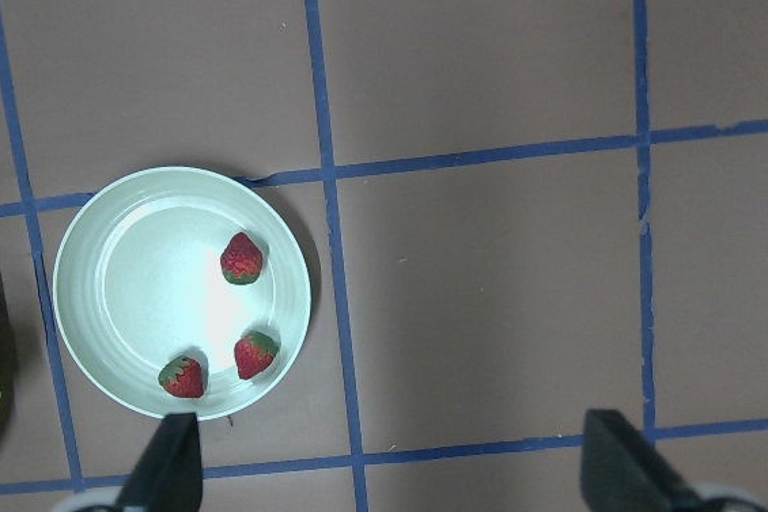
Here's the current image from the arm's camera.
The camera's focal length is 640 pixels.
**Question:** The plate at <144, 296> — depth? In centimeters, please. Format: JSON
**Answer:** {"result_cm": 50.3}

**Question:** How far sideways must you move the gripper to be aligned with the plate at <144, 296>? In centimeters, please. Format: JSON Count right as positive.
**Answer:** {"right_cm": -17.7}

